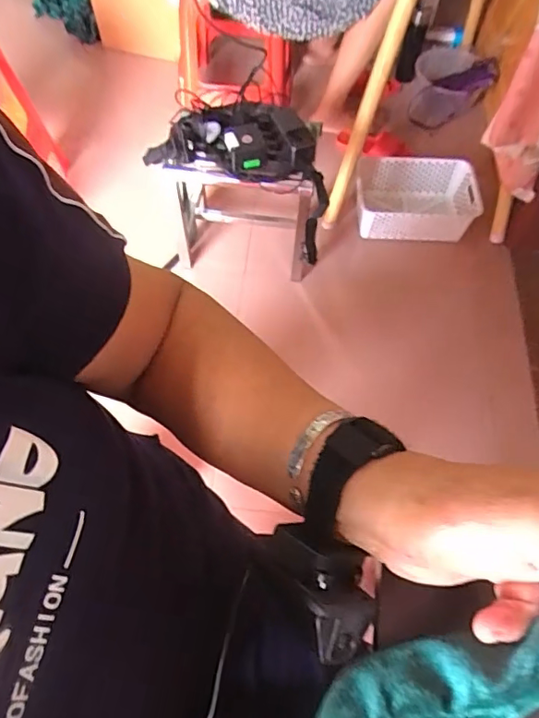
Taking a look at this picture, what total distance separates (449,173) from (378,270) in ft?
1.151

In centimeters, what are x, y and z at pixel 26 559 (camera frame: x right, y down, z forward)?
(-9.7, 8.0, 20.5)

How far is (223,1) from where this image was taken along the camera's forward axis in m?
1.313

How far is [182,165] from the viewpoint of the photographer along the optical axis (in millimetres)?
1071

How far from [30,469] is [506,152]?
4.261 ft

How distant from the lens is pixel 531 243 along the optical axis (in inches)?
55.93

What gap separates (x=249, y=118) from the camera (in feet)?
3.640

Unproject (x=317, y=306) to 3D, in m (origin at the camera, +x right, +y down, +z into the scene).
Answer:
(0.133, -0.146, 1.435)

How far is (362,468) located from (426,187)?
57.58 inches

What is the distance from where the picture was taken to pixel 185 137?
3.608 feet

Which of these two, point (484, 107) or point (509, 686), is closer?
point (509, 686)

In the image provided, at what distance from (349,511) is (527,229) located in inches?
55.06

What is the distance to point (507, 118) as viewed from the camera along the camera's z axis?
1126 millimetres

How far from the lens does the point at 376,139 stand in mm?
1617

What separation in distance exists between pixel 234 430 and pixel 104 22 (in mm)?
1864

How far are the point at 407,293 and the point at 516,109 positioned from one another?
0.484 meters

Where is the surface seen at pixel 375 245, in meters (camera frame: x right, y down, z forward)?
(0.295, -0.316, 1.434)

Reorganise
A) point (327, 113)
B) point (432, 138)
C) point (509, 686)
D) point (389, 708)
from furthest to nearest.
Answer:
point (432, 138) → point (327, 113) → point (389, 708) → point (509, 686)

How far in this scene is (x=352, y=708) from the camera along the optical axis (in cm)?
25.3

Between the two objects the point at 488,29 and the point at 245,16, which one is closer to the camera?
the point at 245,16

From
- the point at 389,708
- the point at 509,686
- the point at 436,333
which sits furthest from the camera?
the point at 436,333

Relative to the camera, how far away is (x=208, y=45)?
1587 mm

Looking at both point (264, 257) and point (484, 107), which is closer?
point (264, 257)
